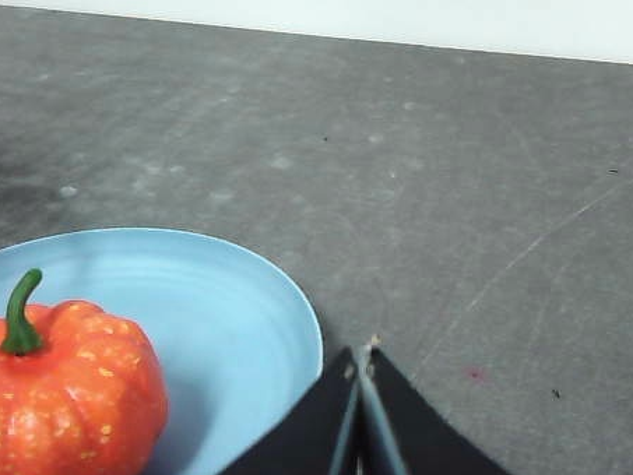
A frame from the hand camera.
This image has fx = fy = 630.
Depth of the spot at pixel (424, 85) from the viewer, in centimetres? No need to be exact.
62 cm.
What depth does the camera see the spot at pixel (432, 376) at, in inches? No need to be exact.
11 in.
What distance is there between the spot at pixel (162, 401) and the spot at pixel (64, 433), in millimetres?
46 mm.
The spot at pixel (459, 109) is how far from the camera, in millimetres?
566 mm.
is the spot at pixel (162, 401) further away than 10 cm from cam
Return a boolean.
True
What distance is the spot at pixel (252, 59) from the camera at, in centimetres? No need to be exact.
68 cm.
